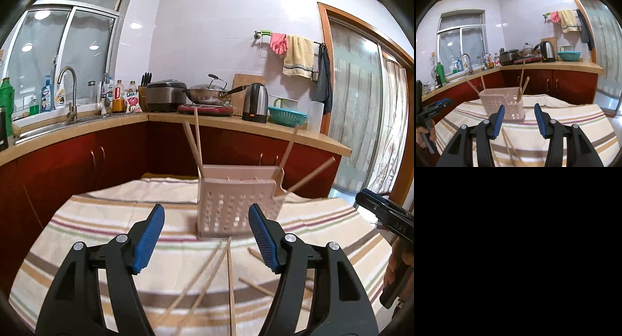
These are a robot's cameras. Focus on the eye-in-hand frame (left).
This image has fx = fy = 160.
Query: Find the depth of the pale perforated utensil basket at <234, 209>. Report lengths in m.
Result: Roughly 0.282 meters from the viewpoint.
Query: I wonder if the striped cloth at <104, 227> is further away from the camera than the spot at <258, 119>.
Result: No
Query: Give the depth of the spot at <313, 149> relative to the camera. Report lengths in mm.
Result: Looks like 604 millimeters.
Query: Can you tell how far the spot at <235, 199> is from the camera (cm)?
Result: The camera is 27.1 centimeters from the spot at <235, 199>.
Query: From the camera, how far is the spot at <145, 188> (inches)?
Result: It's about 19.5 inches away.
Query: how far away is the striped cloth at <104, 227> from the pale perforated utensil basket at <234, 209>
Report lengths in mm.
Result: Roughly 295 millimeters in a straight line.
